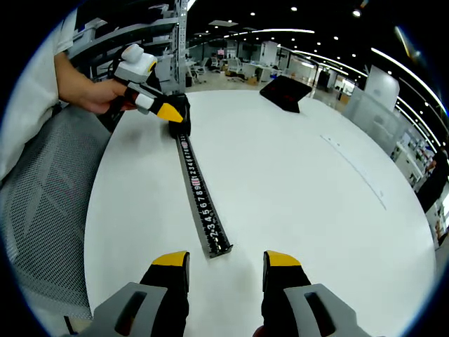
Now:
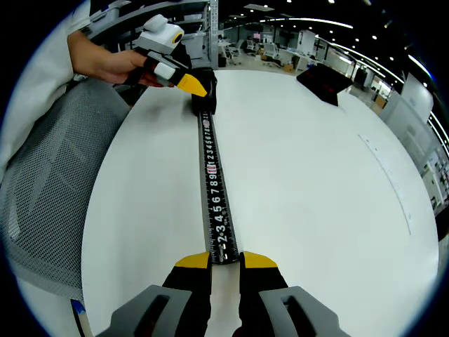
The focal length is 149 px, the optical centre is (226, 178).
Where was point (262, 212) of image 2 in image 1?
[243, 210]
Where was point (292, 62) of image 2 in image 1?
[256, 75]
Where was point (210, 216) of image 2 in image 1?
[201, 218]
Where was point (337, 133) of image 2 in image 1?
[300, 137]
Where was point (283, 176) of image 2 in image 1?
[255, 180]
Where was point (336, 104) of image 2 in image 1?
[298, 112]
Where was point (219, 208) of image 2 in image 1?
[207, 211]
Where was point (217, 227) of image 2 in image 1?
[208, 226]
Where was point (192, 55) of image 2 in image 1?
[161, 78]
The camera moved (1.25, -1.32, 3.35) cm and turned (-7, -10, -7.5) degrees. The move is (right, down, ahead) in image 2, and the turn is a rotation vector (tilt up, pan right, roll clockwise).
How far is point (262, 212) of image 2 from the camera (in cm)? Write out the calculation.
Match in image 1: (243, 210)
Lens distortion: small
With the camera's turn undone = (243, 210) rotated by (7, 10, 7.5) degrees = (266, 196)
Parallax in y = 196 - 212 = -16 px
Pixels from centre = 196 - 178 = 18 px
Depth = (focal length * move down - pixels from centre * move ahead) / parallax = (149 * (-1.32) - 18 * 3.35) / (-16) = (-196.68 - 60.3) / (-16) = -256.98 / (-16) = 16.1 cm
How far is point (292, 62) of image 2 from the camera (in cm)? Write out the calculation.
Match in image 1: (256, 75)
Lens distortion: too large to triangulate
Depth by eye ~ 296.4 cm
